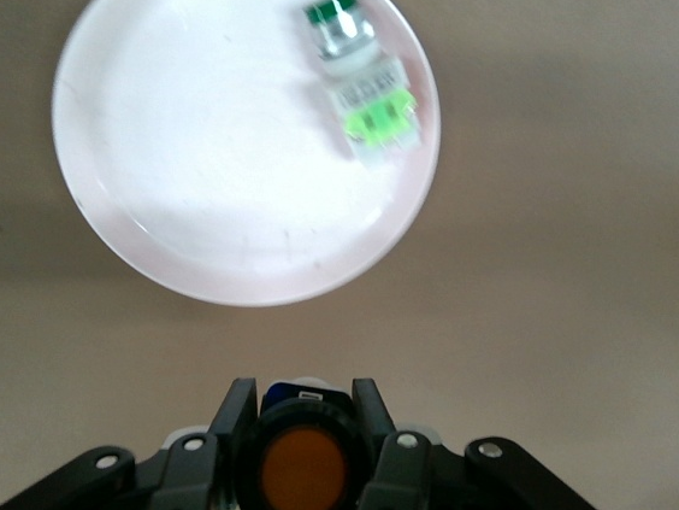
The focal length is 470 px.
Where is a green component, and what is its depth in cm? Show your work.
Location: (382, 121)
Opposite edges: (351, 138), (416, 103)
Apparent span = sqrt((416 - 351)^2 + (138 - 103)^2) = 74 px
Actual span ≈ 3.5 cm
Depth = focal length * actual span / apparent span = 470 * 3.5 / 74 = 22.2 cm
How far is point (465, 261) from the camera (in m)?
0.31
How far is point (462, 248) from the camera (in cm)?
30.6
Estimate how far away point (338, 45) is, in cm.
20.7
